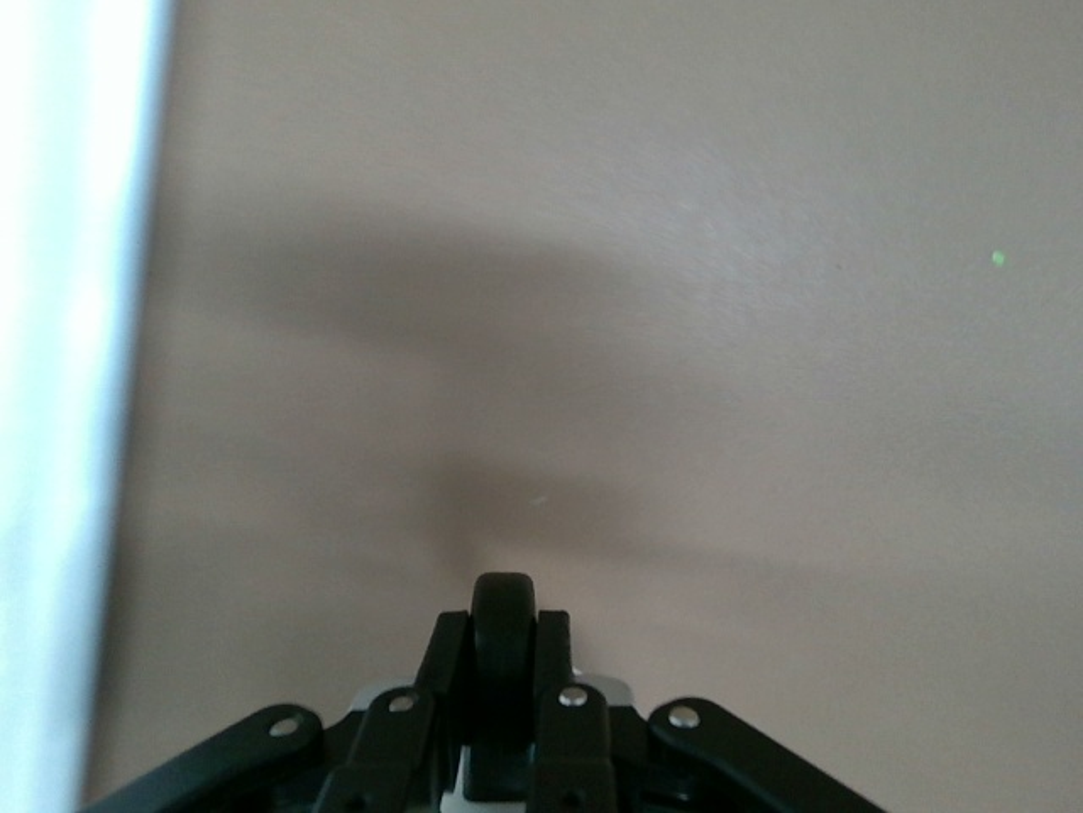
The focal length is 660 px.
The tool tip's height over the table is 8.2 cm.
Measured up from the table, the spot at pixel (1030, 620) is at 0.0 cm.
